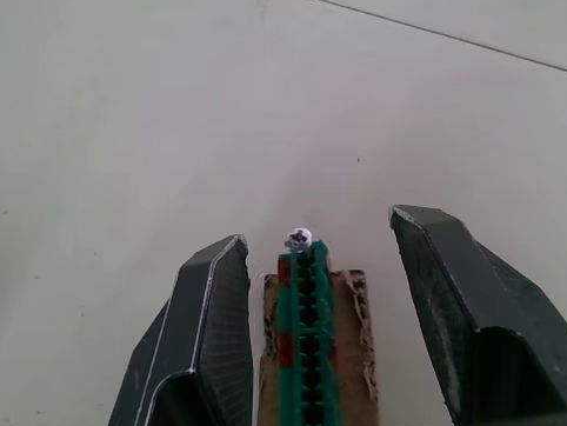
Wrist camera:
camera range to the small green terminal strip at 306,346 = 3.9 inches
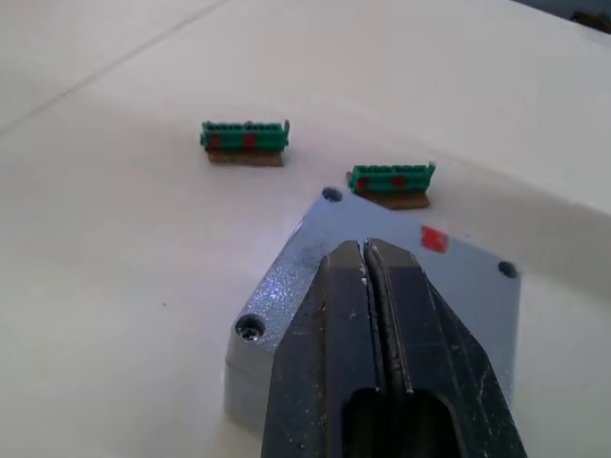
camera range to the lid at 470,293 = 5.6 inches
